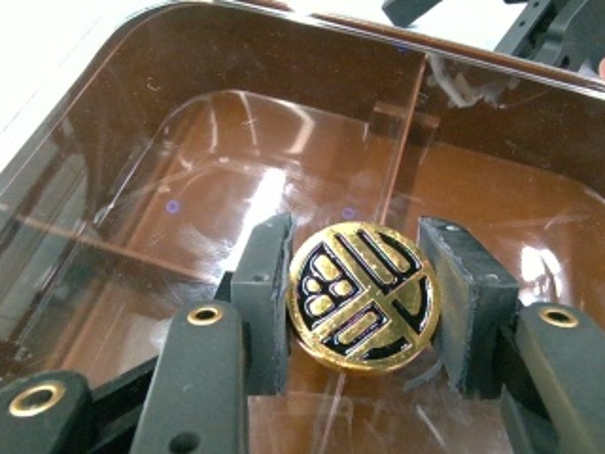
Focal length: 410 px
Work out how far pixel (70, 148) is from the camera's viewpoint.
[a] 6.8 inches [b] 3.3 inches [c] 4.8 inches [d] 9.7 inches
a
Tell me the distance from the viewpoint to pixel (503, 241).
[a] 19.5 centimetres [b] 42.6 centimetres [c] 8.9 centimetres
a
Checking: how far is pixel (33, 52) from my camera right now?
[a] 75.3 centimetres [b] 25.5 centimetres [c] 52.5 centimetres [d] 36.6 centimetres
b
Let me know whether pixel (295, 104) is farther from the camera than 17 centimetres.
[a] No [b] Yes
b
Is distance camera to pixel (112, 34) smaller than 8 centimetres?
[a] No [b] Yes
a
